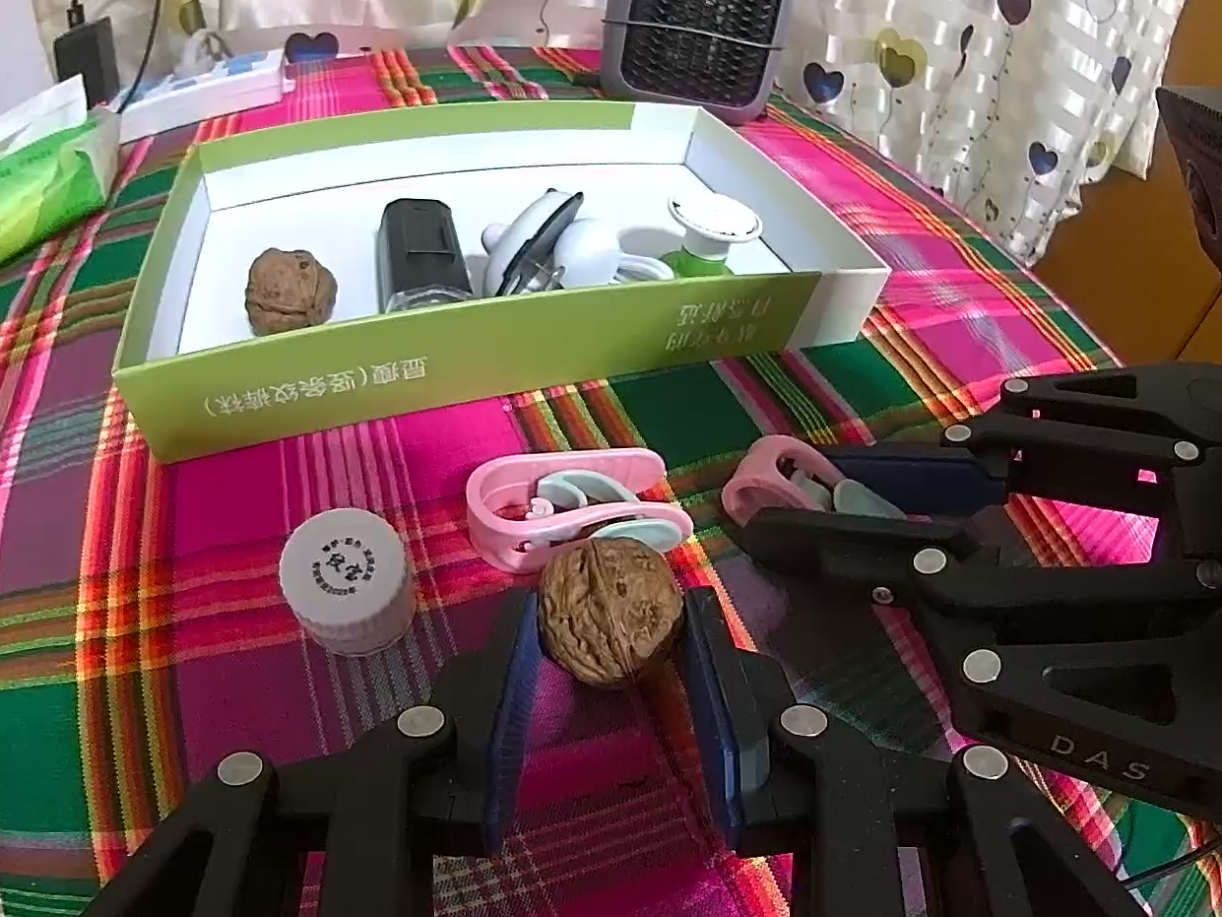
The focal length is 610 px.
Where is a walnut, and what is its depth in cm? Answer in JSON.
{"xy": [611, 597], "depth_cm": 10.8}
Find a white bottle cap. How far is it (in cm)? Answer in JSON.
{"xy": [349, 588], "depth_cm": 10.6}
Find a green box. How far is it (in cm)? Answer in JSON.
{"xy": [201, 383], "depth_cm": 12.0}
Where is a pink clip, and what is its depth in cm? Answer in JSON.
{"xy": [512, 544], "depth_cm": 12.4}
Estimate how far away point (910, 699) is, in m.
0.128
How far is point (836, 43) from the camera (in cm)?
49.2
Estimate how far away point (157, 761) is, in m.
0.088
